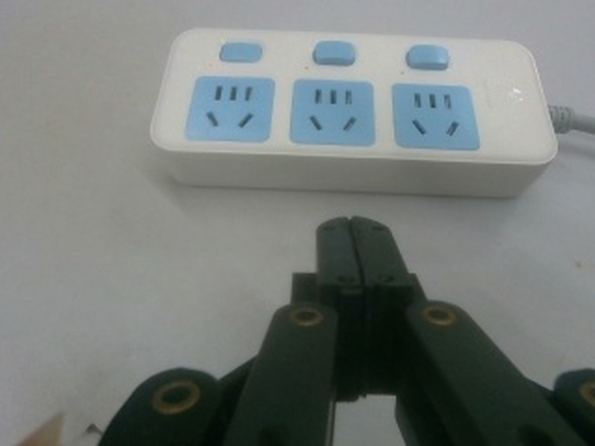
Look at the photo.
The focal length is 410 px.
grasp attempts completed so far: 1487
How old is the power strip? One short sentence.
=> I can't tell its age from the photo.
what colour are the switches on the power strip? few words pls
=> Light blue
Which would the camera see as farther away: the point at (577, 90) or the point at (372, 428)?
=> The point at (577, 90)
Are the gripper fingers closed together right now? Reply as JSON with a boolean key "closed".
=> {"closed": true}
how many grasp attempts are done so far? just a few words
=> 1487 grasp attempts
